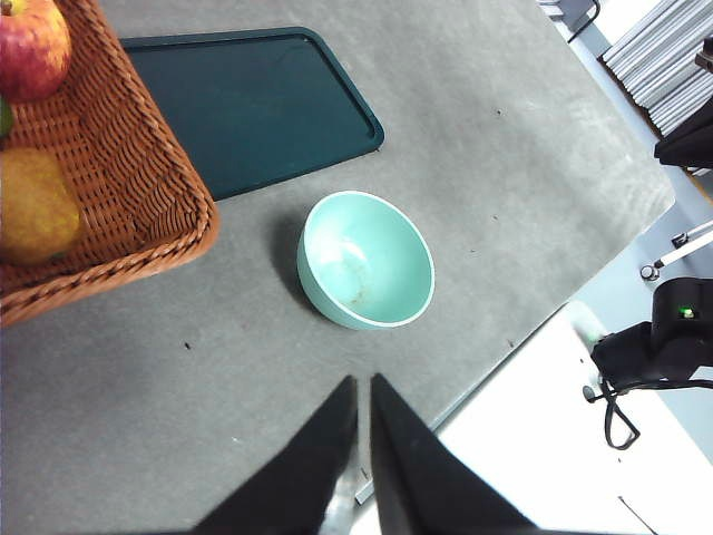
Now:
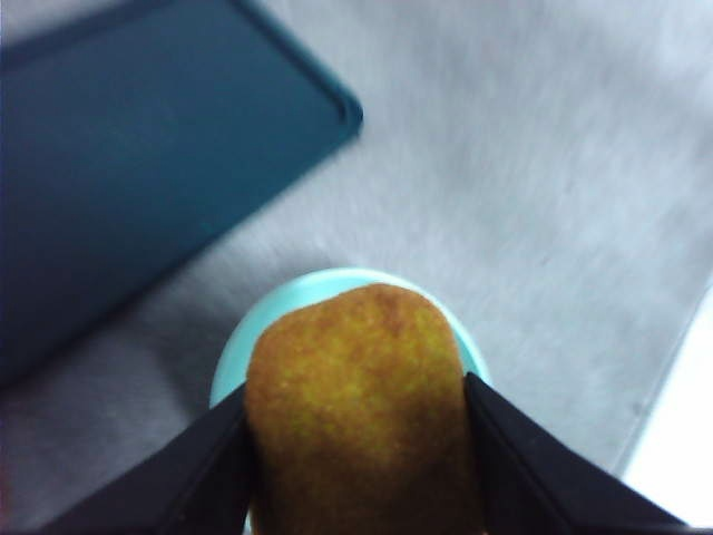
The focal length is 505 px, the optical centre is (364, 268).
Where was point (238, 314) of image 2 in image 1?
[300, 216]
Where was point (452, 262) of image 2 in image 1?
[420, 232]
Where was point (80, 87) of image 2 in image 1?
[234, 75]
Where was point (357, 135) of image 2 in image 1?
[378, 148]
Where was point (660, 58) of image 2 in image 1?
[567, 166]
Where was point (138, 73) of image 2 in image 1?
[265, 77]
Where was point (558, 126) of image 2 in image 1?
[495, 183]
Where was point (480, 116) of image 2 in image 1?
[450, 162]
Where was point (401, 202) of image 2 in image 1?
[397, 191]
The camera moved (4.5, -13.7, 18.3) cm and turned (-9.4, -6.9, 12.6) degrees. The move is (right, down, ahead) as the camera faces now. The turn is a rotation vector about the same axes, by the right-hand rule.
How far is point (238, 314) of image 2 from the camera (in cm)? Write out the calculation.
Match in image 1: (300, 216)
Lens distortion: small
Corrected for the turn = (300, 216) rotated by (9.4, 6.9, -12.6) degrees = (341, 141)
Shift in y = 141 - 314 = -173 px
Pixels from centre = 141 - 268 = -127 px
Depth = (focal length × move down - pixels from centre × move ahead) / shift = (505 × (-13.7) - (-127) × 18.3) / (-173) = (-6918.5 - (-2324.1)) / (-173) = -4594.4 / (-173) = 26.6 cm
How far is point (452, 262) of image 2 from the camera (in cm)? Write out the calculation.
Match in image 1: (420, 232)
Lens distortion: small
Corrected for the turn = (420, 232) rotated by (9.4, 6.9, -12.6) degrees = (466, 127)
Shift in y = 127 - 262 = -135 px
Pixels from centre = 127 - 268 = -141 px
Depth = (focal length × move down - pixels from centre × move ahead) / shift = (505 × (-13.7) - (-141) × 18.3) / (-135) = (-6918.5 - (-2580.3)) / (-135) = -4338.2 / (-135) = 32.1 cm
